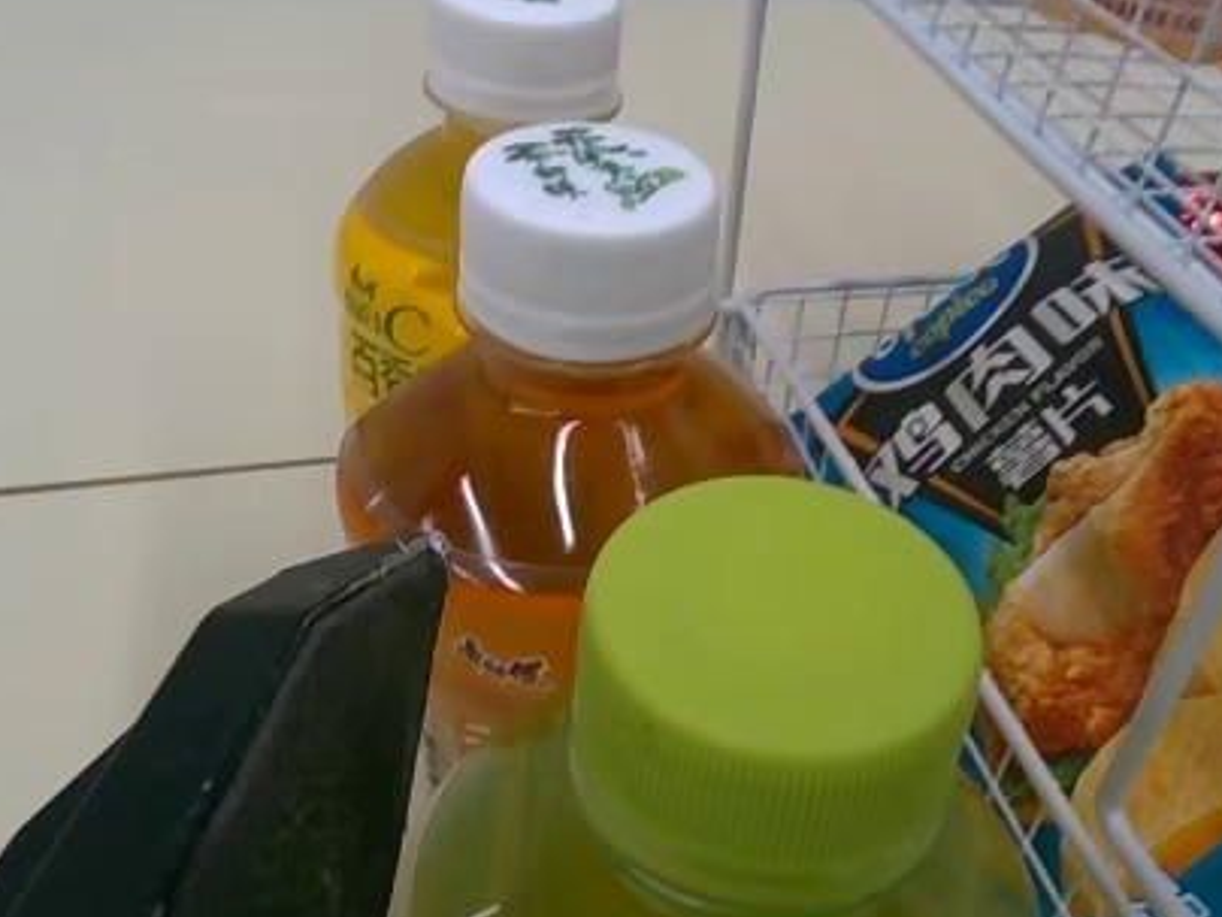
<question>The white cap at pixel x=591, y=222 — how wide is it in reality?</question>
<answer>~0.028 m</answer>
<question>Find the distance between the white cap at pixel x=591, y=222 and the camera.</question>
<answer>~0.126 m</answer>
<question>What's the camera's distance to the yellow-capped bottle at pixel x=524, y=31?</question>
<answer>~0.170 m</answer>
